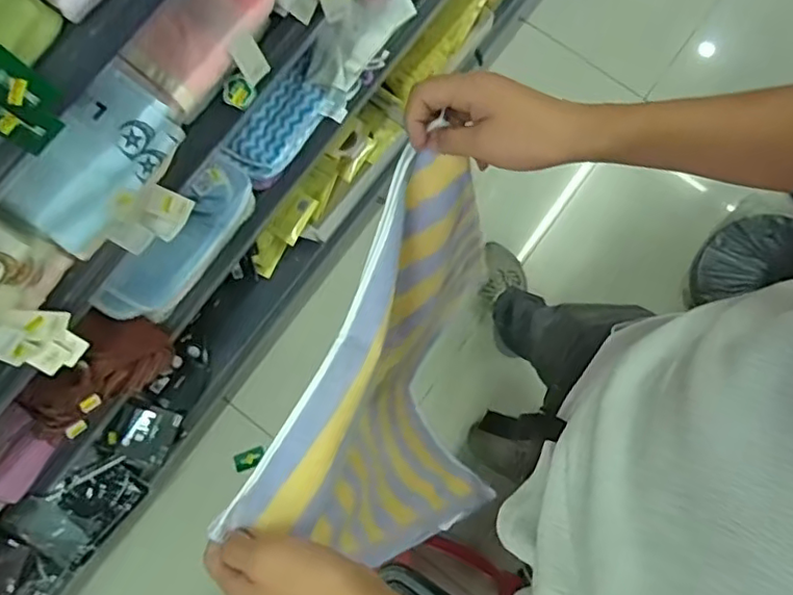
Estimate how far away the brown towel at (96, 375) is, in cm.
96.8
